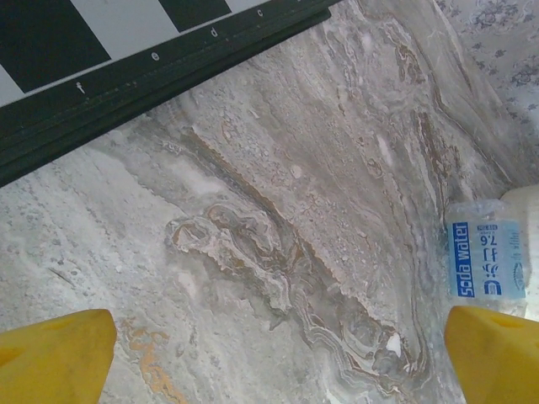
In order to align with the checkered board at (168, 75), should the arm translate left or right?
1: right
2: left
2: left
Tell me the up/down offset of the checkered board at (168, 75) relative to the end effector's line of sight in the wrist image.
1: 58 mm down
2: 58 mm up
2: 58 mm up
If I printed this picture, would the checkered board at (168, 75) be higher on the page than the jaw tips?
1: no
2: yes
2: yes
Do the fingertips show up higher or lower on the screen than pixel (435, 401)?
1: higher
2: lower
1: higher
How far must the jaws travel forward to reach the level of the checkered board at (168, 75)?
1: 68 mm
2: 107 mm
2: 107 mm
